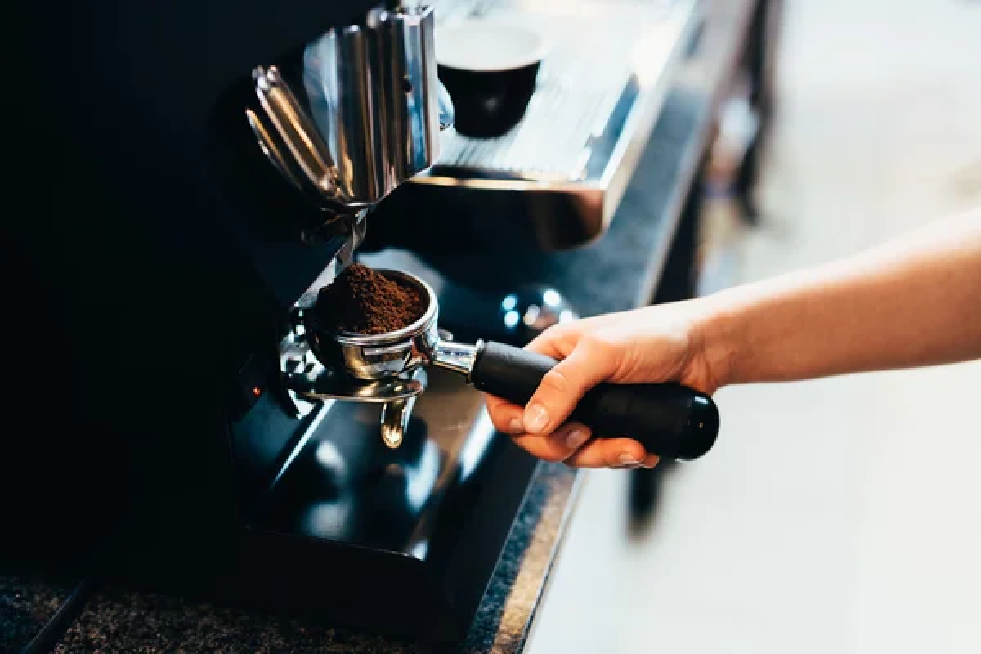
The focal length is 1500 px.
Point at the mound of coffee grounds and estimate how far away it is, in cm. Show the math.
Pixel: (367, 303)
Edges: (318, 301), (425, 303)
Span in pixels = √((425 − 318)² + (303 − 301)²) = 107 px
Physical span ≈ 5.8 cm
Distance = focal length × physical span / span in pixels = 1500 × 5.8 / 107 = 81.3 cm
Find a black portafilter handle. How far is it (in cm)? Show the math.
Pixel: (610, 404)
Edges: (476, 362), (715, 434)
Span in pixels = √((715 − 476)² + (434 − 362)²) = 250 px
Physical span ≈ 13.0 cm
Distance = focal length × physical span / span in pixels = 1500 × 13.0 / 250 = 78.0 cm
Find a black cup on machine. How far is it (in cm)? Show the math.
Pixel: (489, 74)
Edges: (484, 20), (491, 136)
Span in pixels = √((491 − 484)² + (136 − 20)²) = 116 px
Physical span ≈ 7.7 cm
Distance = focal length × physical span / span in pixels = 1500 × 7.7 / 116 = 99.6 cm
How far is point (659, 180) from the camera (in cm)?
123.3
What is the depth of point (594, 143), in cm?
98.2
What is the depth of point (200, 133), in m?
0.680
